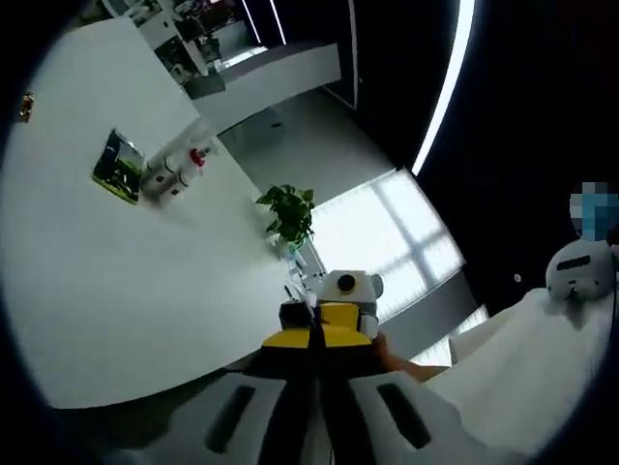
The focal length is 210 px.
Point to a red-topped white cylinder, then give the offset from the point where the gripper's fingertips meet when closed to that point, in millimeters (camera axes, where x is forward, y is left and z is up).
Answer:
(174, 172), offset (187, 261, 165)

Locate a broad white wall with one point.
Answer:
(116, 291)

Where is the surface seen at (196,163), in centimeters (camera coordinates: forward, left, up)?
(34.4, 23.3, 13.9)

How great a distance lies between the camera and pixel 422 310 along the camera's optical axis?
216.4cm

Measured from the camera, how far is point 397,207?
8.664 feet

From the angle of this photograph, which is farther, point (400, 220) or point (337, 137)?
point (337, 137)

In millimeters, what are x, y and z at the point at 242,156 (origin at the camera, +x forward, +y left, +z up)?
(3115, 1188, 1281)

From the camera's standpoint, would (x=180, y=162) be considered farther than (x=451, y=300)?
No

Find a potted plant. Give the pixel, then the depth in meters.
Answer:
(288, 215), 1.126 meters

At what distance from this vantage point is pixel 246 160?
3082 millimetres

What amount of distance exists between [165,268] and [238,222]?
21.30 inches

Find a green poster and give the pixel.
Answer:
(114, 167)

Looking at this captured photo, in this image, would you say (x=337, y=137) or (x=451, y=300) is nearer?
(x=451, y=300)

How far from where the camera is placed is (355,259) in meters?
2.535

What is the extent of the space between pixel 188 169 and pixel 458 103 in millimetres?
2380

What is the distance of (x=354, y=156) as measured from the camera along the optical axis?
2904mm

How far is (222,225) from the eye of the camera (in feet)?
2.125

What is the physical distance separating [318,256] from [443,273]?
1709 mm

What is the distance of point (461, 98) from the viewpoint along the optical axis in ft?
4.282

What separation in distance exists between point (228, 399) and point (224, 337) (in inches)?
15.17

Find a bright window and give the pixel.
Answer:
(387, 242)

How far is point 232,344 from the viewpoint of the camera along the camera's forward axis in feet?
1.199
